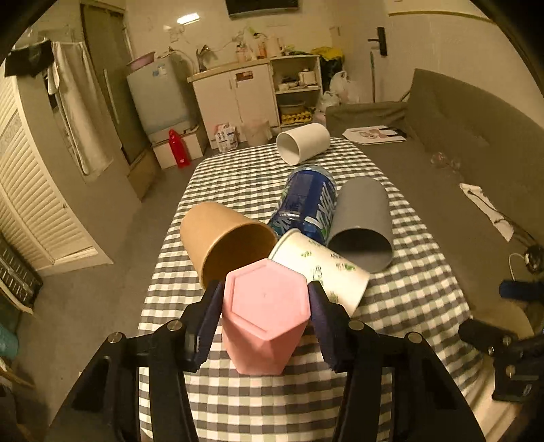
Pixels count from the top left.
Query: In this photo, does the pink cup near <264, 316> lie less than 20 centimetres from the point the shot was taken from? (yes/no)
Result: yes
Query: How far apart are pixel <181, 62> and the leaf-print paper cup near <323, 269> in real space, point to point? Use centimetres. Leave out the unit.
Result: 230
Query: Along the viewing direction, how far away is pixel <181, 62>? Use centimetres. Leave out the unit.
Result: 144
